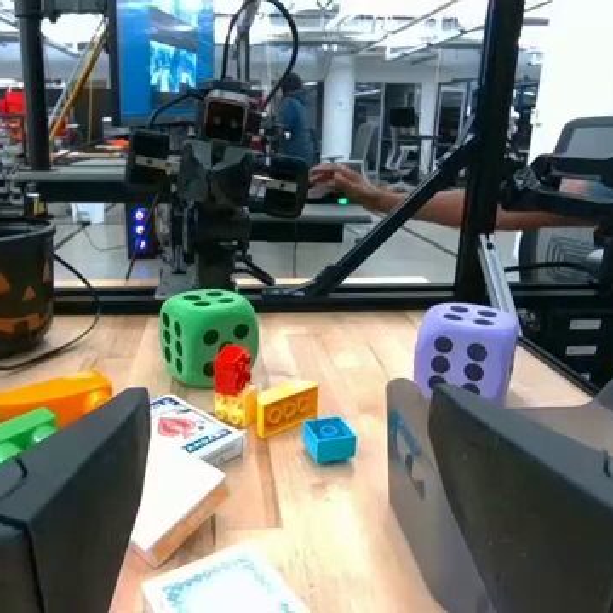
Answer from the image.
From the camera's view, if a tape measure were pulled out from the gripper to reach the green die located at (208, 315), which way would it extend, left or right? left
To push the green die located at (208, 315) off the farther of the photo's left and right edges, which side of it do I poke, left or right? left
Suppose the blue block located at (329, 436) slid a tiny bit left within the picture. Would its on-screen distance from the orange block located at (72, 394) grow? no
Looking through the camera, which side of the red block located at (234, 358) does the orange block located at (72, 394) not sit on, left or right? right
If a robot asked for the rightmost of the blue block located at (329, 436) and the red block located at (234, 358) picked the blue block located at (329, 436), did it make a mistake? no
